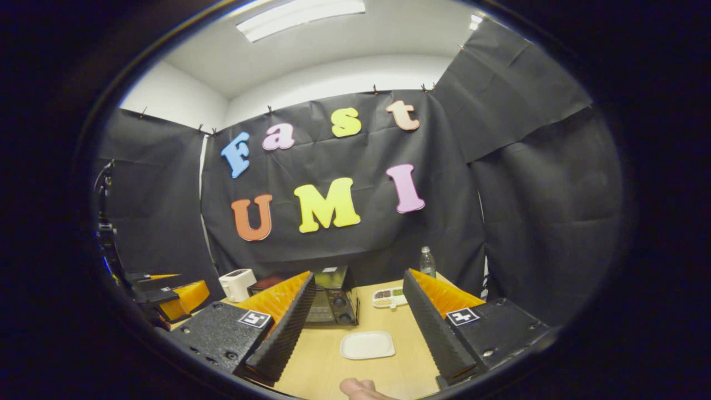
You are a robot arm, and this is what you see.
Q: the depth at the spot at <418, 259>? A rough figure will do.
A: About 91 cm from the camera.
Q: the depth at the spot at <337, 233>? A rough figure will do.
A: About 97 cm from the camera.
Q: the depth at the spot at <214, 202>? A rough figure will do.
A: About 98 cm from the camera.
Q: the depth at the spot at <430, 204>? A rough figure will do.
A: About 97 cm from the camera.
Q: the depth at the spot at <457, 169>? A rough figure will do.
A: About 97 cm from the camera.
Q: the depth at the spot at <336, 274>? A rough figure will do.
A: About 58 cm from the camera.
